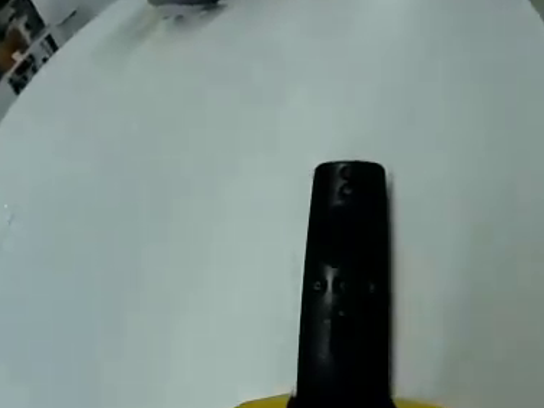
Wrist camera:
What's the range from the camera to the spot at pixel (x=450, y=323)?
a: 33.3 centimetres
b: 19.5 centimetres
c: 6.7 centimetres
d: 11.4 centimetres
d

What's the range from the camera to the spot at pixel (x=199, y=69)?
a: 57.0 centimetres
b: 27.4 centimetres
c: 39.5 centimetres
b

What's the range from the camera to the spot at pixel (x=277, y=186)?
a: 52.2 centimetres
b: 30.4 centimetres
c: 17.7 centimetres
c

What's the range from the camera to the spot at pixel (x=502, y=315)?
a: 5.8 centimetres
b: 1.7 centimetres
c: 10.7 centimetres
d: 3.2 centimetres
c

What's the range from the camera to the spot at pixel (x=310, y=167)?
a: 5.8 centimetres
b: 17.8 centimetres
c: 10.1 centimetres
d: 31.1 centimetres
b

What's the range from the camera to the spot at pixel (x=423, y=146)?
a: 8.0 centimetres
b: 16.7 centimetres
b

